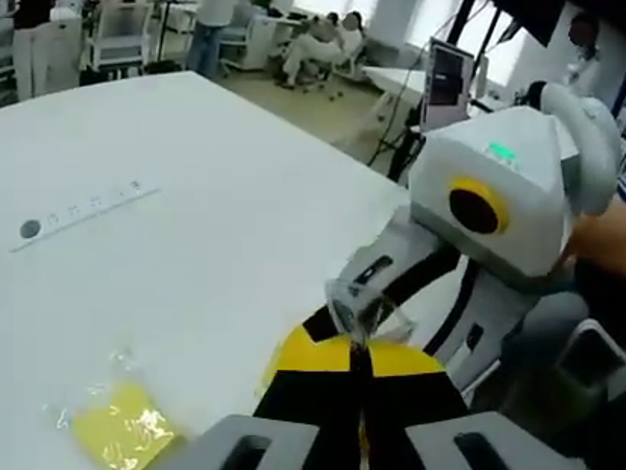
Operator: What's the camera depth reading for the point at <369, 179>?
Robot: approximately 72cm
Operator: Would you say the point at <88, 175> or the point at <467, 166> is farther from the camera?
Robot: the point at <88, 175>
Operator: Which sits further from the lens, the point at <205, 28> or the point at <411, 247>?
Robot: the point at <205, 28>
